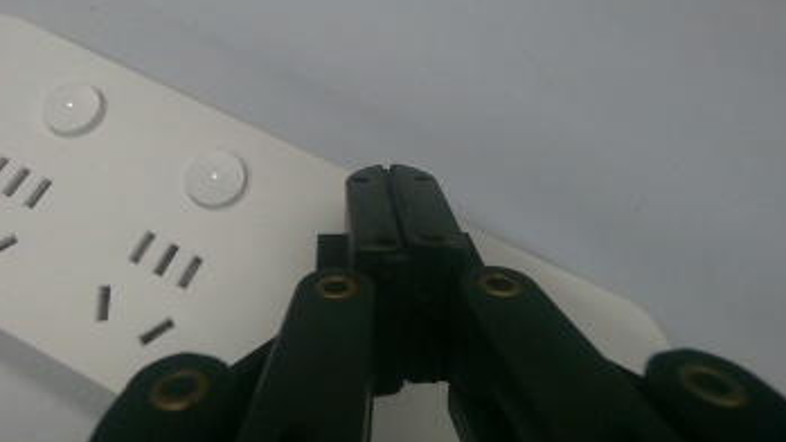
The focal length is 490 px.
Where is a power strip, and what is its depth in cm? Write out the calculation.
Pixel: (100, 213)
Endpoints: (23, 338), (143, 78)
Size in the image = sqrt((143 - 23)^2 + (338 - 78)^2) = 286 px
True size ≈ 6.6 cm
Depth = focal length * true size / size in the image = 490 * 6.6 / 286 = 11.3 cm
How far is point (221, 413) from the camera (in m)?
0.054
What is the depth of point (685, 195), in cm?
16.0
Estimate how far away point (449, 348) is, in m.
0.075
